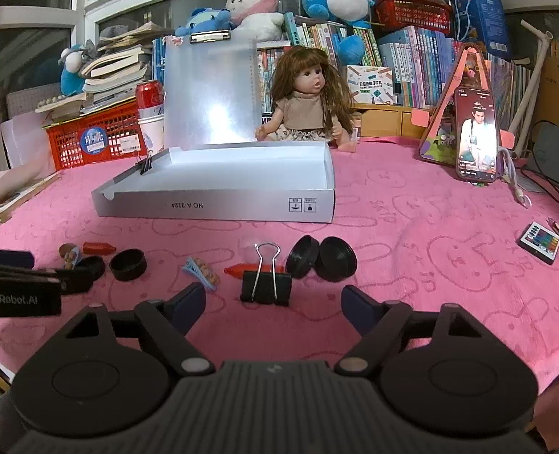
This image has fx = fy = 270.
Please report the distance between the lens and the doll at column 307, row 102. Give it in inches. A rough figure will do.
21 inches.
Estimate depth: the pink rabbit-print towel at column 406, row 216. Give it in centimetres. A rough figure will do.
28 centimetres.
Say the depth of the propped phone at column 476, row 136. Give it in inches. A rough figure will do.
14 inches.
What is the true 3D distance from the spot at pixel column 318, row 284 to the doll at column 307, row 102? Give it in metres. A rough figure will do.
0.45 metres.
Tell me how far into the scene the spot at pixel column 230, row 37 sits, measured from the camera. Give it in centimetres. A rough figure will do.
52 centimetres.
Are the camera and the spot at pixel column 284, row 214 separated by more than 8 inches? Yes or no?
Yes.
